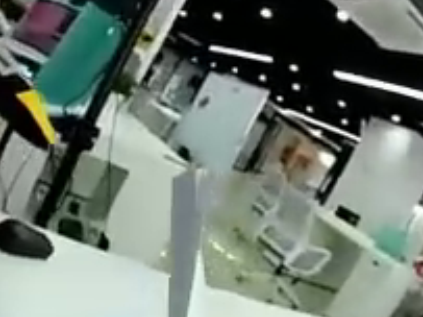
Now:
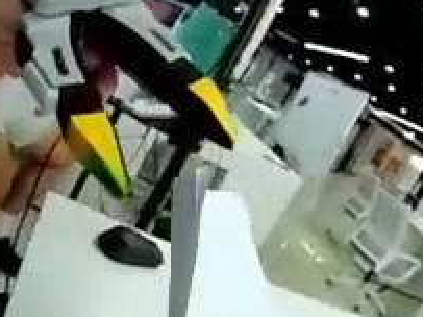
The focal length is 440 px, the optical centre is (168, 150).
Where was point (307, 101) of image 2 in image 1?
[207, 102]
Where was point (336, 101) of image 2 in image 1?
[237, 100]
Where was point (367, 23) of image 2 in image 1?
[270, 24]
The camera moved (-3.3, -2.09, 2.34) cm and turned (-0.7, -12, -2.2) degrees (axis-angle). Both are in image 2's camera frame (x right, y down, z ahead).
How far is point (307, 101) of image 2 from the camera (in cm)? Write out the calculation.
Match in image 1: (207, 102)
Lens distortion: too large to triangulate
Depth by eye ≈ 306.6 cm
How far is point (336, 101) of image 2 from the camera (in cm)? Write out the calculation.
Match in image 1: (237, 100)
Lens distortion: too large to triangulate
Depth by eye ≈ 269.0 cm
